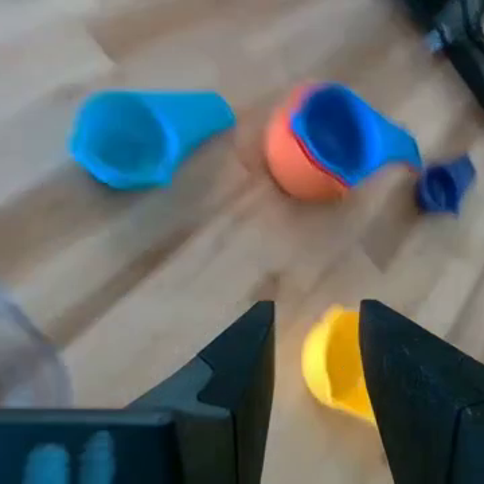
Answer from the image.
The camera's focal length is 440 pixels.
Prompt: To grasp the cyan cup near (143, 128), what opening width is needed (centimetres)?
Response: Something like 9.0cm.

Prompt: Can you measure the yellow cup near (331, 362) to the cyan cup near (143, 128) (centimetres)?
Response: Looks like 20.8cm.

